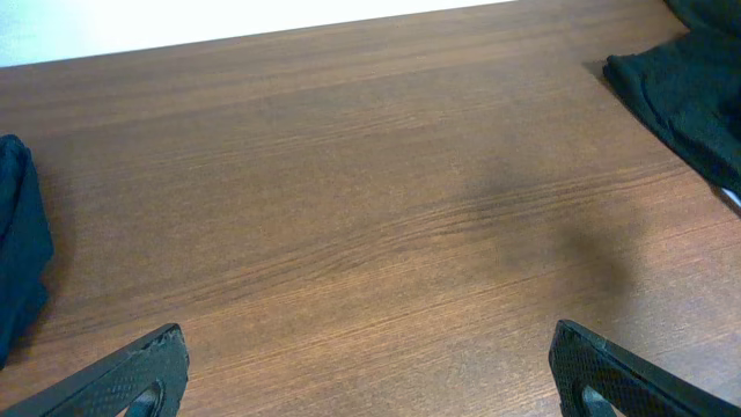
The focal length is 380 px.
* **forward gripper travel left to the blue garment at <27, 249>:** 24cm.
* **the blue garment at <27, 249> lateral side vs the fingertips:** Left.
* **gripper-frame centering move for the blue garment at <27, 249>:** Left 34cm, down 12cm.
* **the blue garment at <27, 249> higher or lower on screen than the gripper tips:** Higher.
